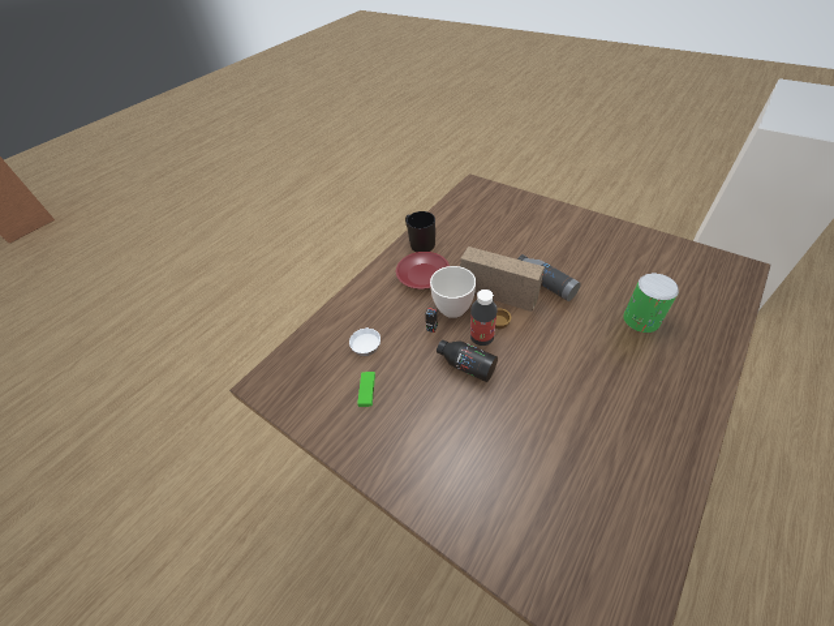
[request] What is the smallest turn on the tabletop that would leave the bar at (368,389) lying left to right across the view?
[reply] 89 degrees
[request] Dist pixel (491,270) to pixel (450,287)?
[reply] 11.2 centimetres
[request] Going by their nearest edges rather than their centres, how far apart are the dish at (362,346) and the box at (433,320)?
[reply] 10.3 centimetres
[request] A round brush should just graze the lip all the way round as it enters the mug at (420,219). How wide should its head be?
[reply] 7.1 centimetres
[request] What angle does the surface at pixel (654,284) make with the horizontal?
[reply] 0 degrees
